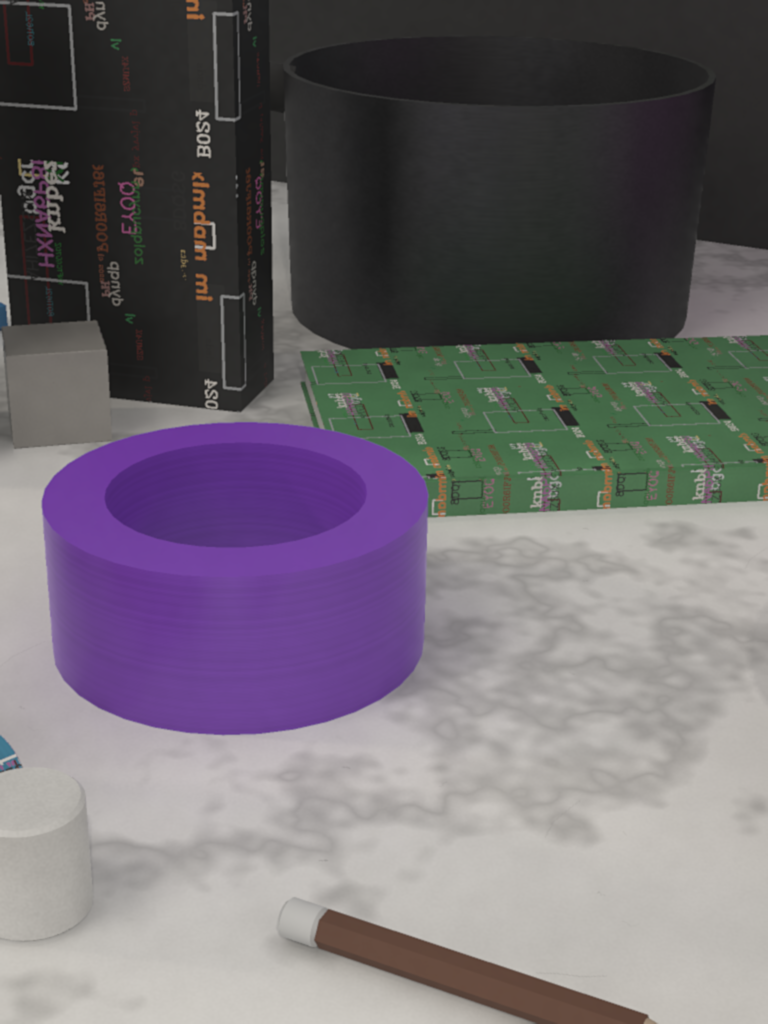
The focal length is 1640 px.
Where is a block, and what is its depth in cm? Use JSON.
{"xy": [57, 384], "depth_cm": 62.3}
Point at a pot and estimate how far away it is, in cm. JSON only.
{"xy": [491, 189], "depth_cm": 68.5}
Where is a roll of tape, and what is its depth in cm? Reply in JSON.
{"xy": [237, 604], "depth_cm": 42.9}
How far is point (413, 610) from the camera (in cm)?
46.8
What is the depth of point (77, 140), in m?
0.64
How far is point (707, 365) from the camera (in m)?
0.69
